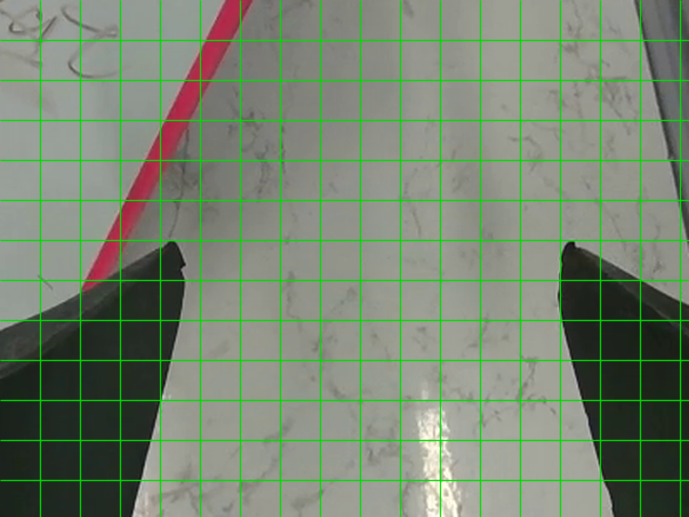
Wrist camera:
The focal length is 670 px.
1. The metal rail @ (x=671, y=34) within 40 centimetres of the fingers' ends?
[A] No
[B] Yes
[B]
